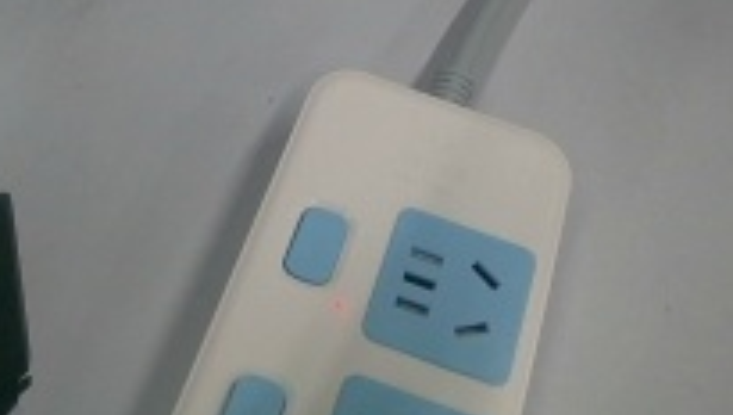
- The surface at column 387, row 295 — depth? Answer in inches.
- ~7.0 in
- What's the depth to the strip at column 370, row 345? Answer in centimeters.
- ~17.4 cm
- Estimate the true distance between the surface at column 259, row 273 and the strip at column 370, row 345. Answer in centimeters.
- ~3.0 cm
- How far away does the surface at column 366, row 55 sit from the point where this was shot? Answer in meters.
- ~0.240 m
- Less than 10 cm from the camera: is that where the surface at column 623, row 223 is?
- No
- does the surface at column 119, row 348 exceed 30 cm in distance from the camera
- No
